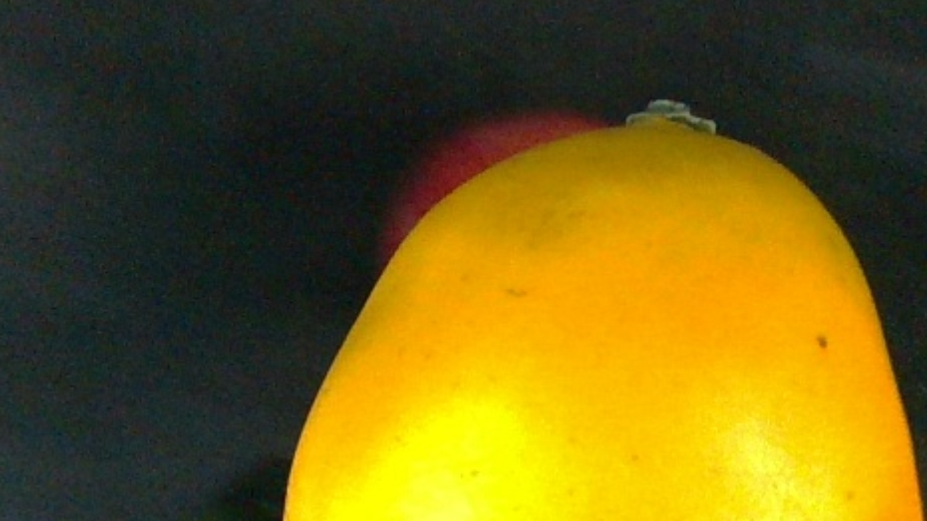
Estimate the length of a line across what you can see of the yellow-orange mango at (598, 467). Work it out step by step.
Physical size ≈ 5.7 cm
Endpoints: (292, 467), (916, 467)
Size in pixels = 916 - 292 = 624 px
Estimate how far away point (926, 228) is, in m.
0.225
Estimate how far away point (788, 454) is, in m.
0.065
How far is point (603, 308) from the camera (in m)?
0.066
